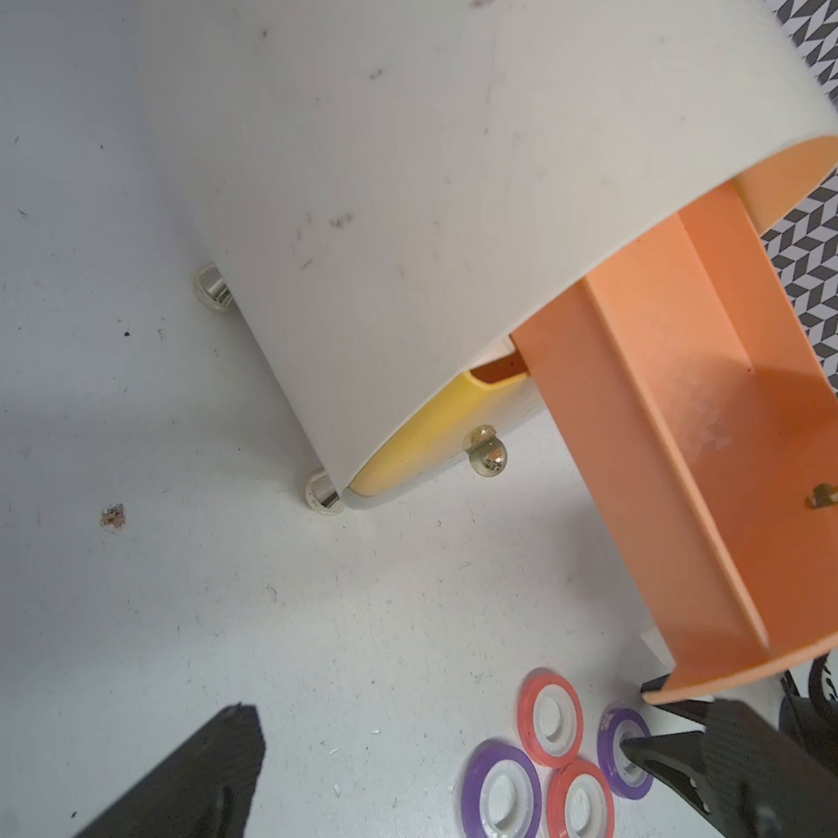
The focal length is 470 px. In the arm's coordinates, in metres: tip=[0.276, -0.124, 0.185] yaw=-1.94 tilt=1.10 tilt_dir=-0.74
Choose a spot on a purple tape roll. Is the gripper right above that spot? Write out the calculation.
Purple tape roll: at (622, 723)
Spot straight below the gripper: (235, 714)
Gap right in the image: about 0.282 m
Gap up in the image: about -0.003 m
Image right, in the arm's axes = (cos(yaw), sin(yaw)) = (cos(-1.94), sin(-1.94)) = (-0.361, -0.933)
Image up, in the arm's axes = (-sin(yaw), cos(yaw)) = (0.933, -0.361)
Move = gap right * image right + gap up * image up = 0.282 * (-0.361, -0.933) + (-0.003) * (0.933, -0.361) = (-0.105, -0.262) m
Target = tip + move = (0.276, -0.124) + (-0.105, -0.262) = (0.171, -0.386) m
Length of the move = sqrt((-0.105)^2 + (-0.262)^2) = 0.282 m
Lined up (within 0.02 m)? 0.282 >= 0.02, so no
